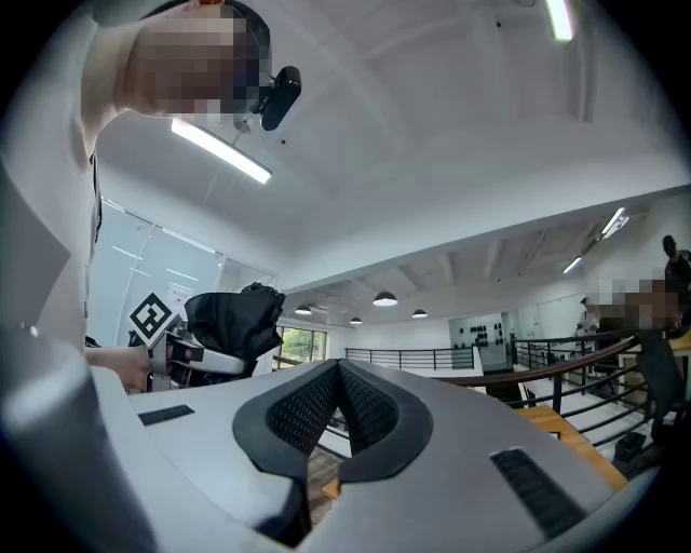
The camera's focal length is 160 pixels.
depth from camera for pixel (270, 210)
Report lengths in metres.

2.93 meters.

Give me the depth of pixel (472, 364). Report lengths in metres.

4.95 meters.

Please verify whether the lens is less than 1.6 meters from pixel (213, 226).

No.

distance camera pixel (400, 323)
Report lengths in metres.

7.02 meters.

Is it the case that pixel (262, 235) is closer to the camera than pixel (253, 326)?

No.

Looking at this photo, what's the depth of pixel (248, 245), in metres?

2.52 meters.

